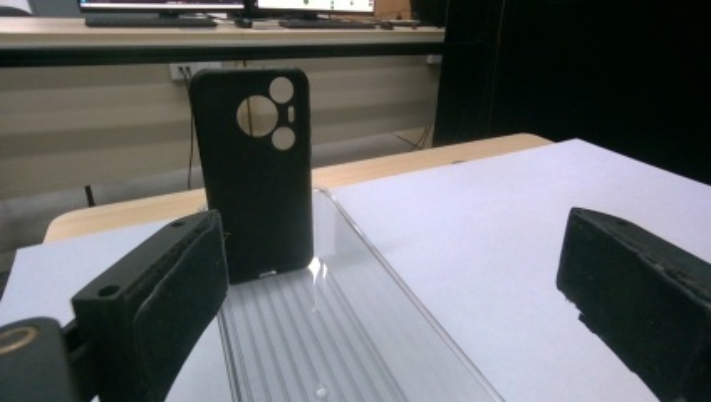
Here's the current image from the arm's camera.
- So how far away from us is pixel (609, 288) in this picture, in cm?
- The camera is 7.8 cm from pixel (609, 288).
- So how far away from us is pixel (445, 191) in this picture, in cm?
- The camera is 46.2 cm from pixel (445, 191).
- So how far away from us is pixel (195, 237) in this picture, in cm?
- The camera is 8.2 cm from pixel (195, 237).
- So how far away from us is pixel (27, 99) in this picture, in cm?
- The camera is 112.1 cm from pixel (27, 99).
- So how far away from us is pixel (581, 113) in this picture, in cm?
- The camera is 113.4 cm from pixel (581, 113).
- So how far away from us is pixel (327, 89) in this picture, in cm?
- The camera is 161.4 cm from pixel (327, 89).
